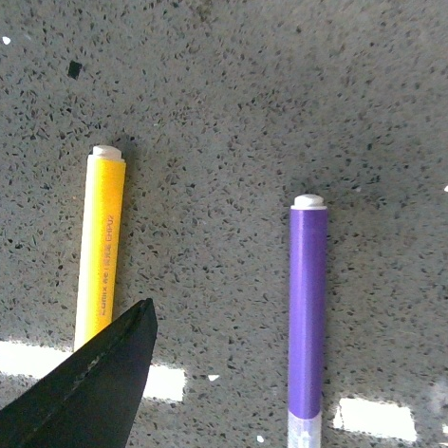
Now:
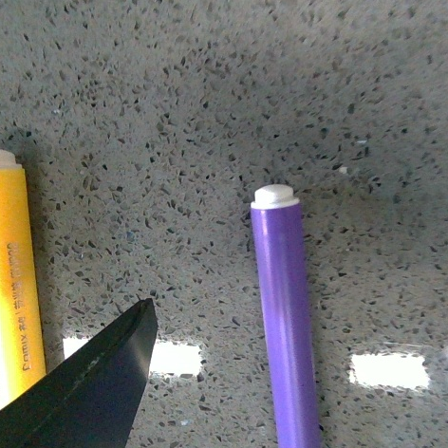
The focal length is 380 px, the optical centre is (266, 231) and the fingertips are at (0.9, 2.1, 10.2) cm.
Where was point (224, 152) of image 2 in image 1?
[274, 167]
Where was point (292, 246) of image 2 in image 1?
[319, 239]
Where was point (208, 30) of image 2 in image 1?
[273, 81]
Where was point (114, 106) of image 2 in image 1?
[198, 126]
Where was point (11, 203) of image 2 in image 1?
[113, 185]
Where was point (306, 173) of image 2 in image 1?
[332, 189]
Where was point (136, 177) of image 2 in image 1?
[206, 179]
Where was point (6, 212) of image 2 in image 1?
[108, 191]
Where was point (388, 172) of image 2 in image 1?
[392, 195]
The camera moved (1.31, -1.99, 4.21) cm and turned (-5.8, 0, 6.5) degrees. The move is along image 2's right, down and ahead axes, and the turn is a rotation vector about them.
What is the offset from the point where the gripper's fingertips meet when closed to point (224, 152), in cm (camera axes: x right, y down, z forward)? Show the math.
In image 1: (274, 167)
Lens distortion: small
Corrected for the turn = (274, 167) rotated by (5.8, 0, -6.5) degrees = (265, 126)
Disparity in x = 265 - 224 = 41 px
Pixels from centre = 265 - 266 = -1 px
Depth = (focal length * move right - pixels from centre * move ahead) / disparity = (380 * 1.31 - (-1) * 4.21) / 41 = (497.8 - (-4.21)) / 41 = 502.01 / 41 = 12.2 cm
Right of the camera = (x - centre x) * depth / focal length = (224 - 266) * 12.2 / 380 = -1.3 cm
Down from the camera = (y - centre y) * depth / focal length = (152 - 231) * 12.2 / 380 = -2.5 cm
Offset = (right, down, depth) - fingertips = (-1.3, -2.5, 12.2) - (0.9, 2.1, 10.2) = (-2.2, -4.6, 2.0) cm
Is that point where the fingertips would close? no
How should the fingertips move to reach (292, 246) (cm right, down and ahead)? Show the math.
In image 1: (319, 239)
Lens distortion: small
Corrected for the turn = (319, 239) rotated by (5.8, 0, -6.5) degrees = (318, 194)
Disparity in y = 194 - 246 = -52 px
Pixels from centre = 194 - 231 = -37 px
Depth = (focal length * move down - pixels from centre * move ahead) / disparity = (380 * (-1.99) - (-37) * 4.21) / (-52) = (-756.2 - (-155.77)) / (-52) = -600.43 / (-52) = 11.5 cm
Right of the camera = (x - centre x) * depth / focal length = (292 - 266) * 11.5 / 380 = 0.8 cm
Down from the camera = (y - centre y) * depth / focal length = (246 - 231) * 11.5 / 380 = 0.5 cm
Offset = (right, down, depth) - fingertips = (0.8, 0.5, 11.5) - (0.9, 2.1, 10.2) = (-0.1, -1.6, 1.3) cm
Is that point where the fingertips would close? no
